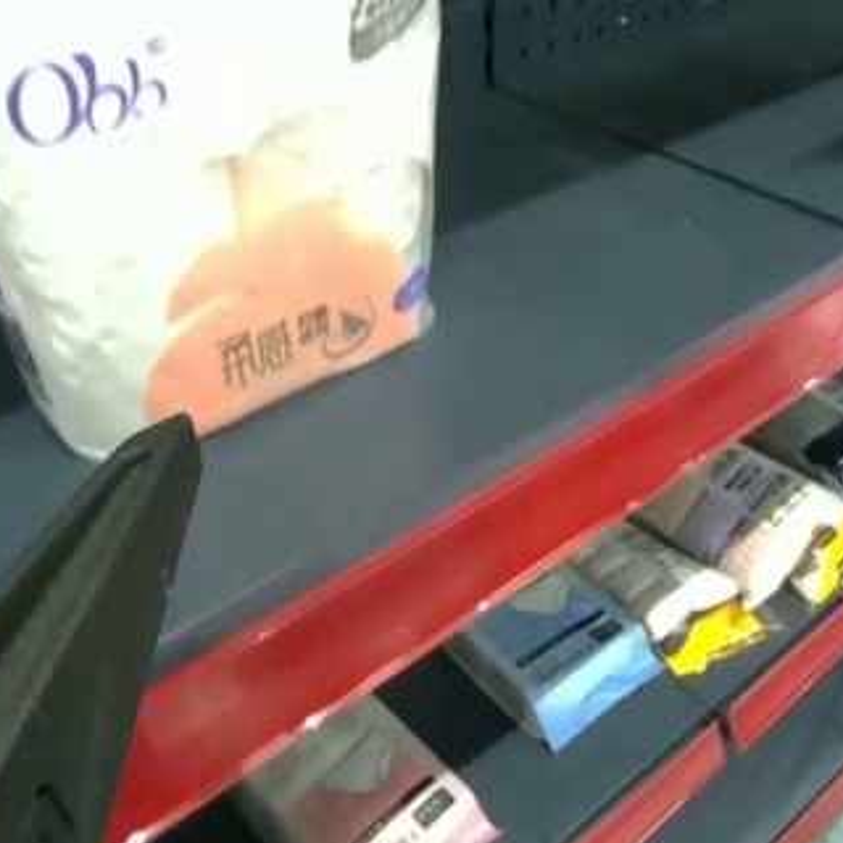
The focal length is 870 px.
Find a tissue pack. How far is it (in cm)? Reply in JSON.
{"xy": [559, 657], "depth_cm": 70.1}
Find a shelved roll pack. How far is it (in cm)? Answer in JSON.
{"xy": [177, 146], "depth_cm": 25.0}
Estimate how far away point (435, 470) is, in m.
0.301
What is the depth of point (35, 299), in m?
0.266
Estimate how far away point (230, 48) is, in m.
0.243
